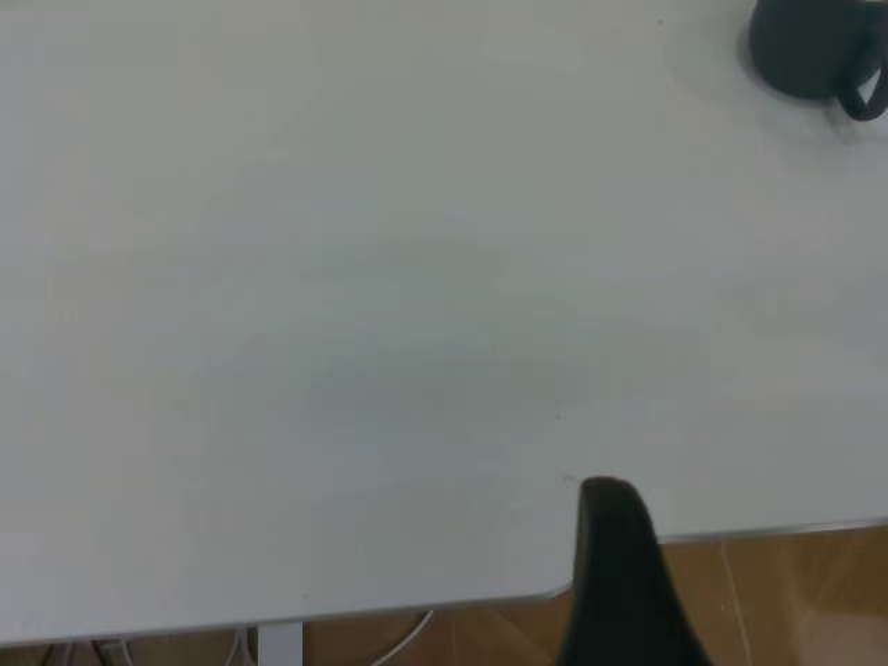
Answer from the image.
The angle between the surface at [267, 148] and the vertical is 90 degrees.
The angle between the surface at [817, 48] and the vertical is 2 degrees.
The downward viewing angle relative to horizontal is 63 degrees.
